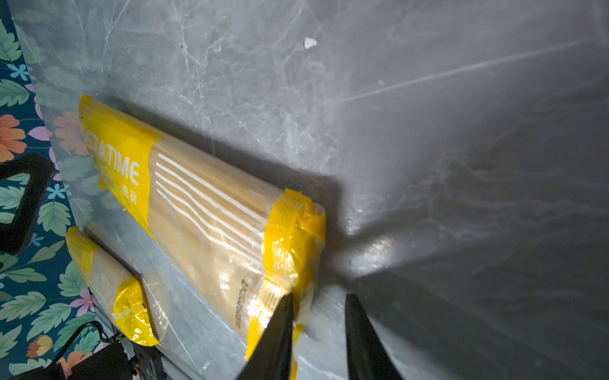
- Is the crimped seal at <290, 231> on the left or right of the gripper as seen in the photo?
(1) right
(2) left
- (2) left
- How far past the fingertips, in the pointing direction, is the crimped seal at <290, 231>?
- 6 mm
